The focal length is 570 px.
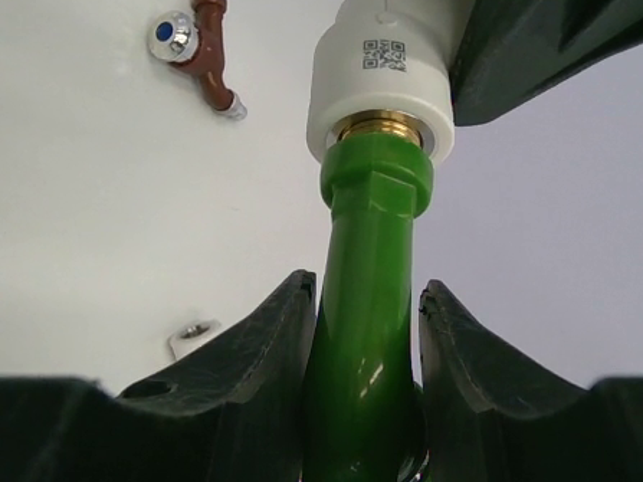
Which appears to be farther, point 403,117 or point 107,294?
point 107,294

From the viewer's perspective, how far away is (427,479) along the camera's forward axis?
0.091 m

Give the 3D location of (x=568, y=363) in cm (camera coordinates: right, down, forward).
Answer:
(27.6, 13.7, 60.9)

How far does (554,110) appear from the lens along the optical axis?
2.142ft

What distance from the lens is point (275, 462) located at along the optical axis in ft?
0.272

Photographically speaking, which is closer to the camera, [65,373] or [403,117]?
[403,117]

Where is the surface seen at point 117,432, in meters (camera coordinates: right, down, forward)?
(-0.014, 0.014, 0.042)

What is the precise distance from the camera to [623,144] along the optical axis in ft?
1.990

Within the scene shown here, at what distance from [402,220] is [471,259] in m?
0.585

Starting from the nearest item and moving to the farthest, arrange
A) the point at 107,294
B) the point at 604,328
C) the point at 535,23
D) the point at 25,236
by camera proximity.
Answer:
1. the point at 535,23
2. the point at 25,236
3. the point at 107,294
4. the point at 604,328

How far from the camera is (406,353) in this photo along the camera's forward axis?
11.2 cm

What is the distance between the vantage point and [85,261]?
36.8 centimetres

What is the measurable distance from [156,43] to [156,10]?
0.136ft

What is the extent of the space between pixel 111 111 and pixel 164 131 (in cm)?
4.7

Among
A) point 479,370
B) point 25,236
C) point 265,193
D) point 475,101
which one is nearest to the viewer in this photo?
point 479,370

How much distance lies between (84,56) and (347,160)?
0.316 m

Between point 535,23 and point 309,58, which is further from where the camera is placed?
point 309,58

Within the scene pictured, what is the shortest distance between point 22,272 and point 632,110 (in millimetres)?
613

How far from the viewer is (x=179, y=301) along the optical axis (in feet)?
1.417

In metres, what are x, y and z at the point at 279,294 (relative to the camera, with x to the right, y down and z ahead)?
(-0.009, 0.012, 0.129)

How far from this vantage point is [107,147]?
0.390m

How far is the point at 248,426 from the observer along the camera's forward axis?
65 mm
